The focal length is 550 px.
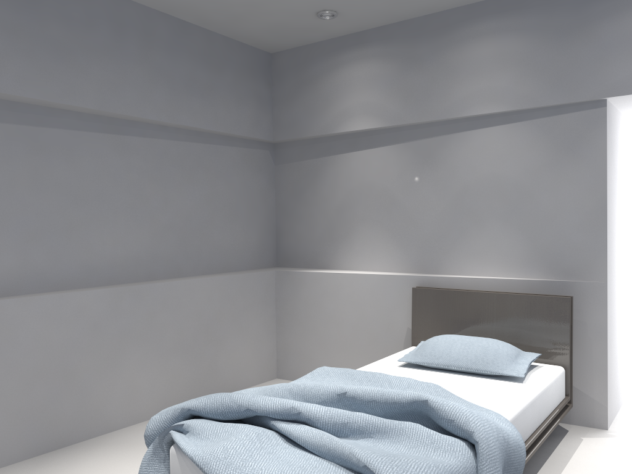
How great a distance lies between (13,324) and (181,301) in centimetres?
110

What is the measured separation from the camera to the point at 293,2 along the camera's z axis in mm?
3623

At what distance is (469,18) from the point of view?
370 centimetres

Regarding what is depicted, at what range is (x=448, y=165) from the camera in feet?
12.8

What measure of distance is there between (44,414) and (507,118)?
11.1 ft

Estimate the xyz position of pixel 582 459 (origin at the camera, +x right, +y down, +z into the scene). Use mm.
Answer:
(1426, 1188, 2924)

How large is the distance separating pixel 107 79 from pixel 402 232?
7.50 ft

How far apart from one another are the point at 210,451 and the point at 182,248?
7.60ft

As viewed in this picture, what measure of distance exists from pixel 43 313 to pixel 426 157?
2704 mm

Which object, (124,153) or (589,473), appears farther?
(124,153)

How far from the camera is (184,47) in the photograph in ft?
12.8

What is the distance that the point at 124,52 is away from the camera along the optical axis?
3.51m

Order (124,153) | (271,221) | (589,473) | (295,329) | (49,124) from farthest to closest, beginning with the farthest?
1. (271,221)
2. (295,329)
3. (124,153)
4. (49,124)
5. (589,473)

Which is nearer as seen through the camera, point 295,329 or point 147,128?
point 147,128

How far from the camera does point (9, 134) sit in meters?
3.07

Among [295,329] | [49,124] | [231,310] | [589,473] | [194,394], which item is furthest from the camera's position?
[295,329]

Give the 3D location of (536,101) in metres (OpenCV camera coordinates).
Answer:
(1.40, -0.86, 3.47)

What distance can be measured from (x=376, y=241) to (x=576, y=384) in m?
1.68

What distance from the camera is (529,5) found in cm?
348

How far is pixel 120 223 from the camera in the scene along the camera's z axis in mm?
3628

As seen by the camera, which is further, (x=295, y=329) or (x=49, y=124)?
(x=295, y=329)

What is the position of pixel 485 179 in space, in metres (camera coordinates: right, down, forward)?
(1.15, -0.39, 3.73)

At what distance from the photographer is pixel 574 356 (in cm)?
340
